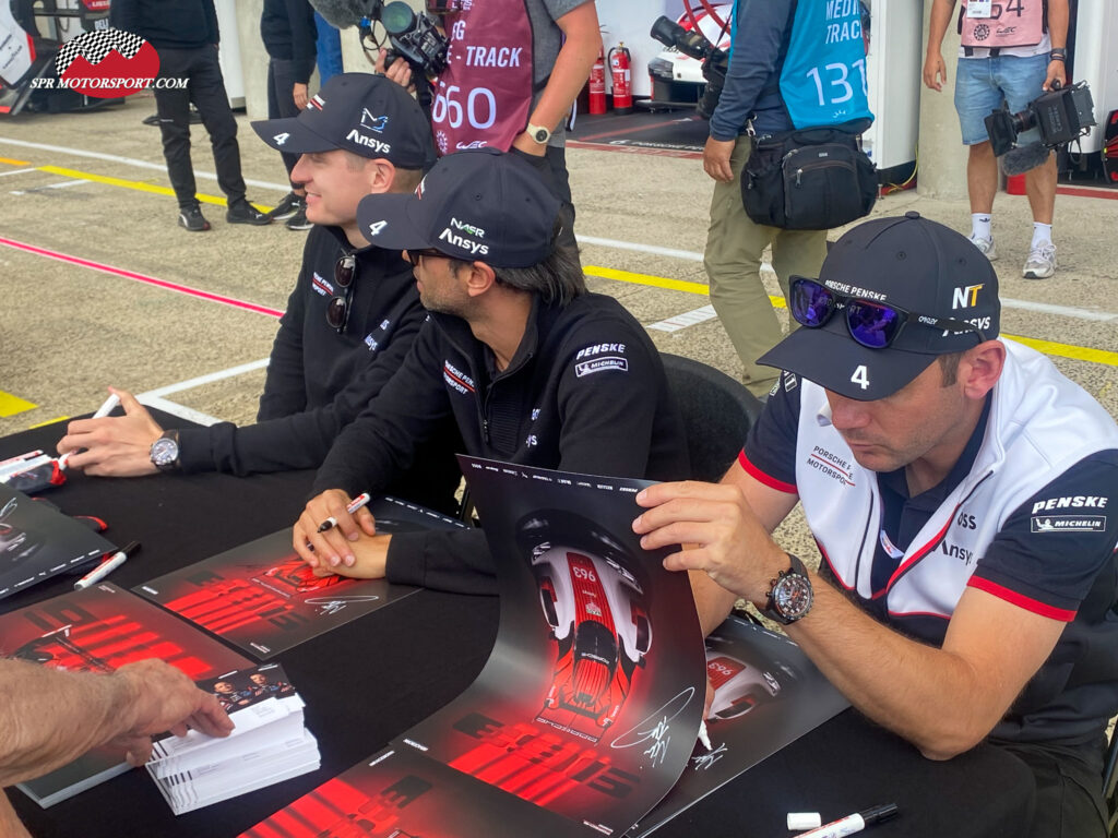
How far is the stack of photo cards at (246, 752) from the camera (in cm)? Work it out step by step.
Endpoints: (146, 766), (304, 714)
Real span ≈ 22.1 cm
Span in pixels = √((304 - 146)² + (766 - 714)²) = 166 px
Focal length ≈ 1200 px
Distance from the camera = focal length · real span / span in pixels = 1200 · 22.1 / 166 = 159.8 cm
